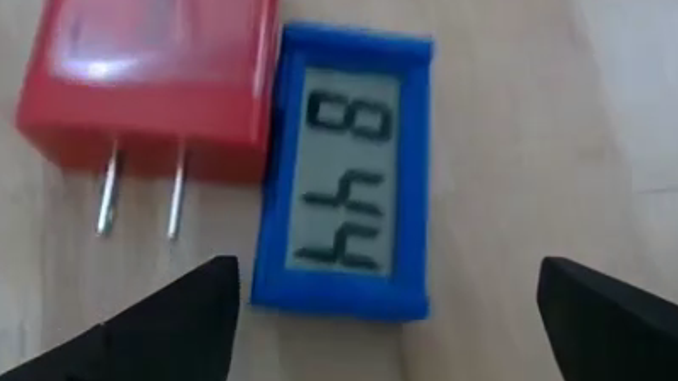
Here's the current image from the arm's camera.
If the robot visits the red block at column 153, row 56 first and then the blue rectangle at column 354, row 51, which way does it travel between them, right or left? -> Right.
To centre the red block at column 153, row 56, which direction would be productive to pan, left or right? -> Left.
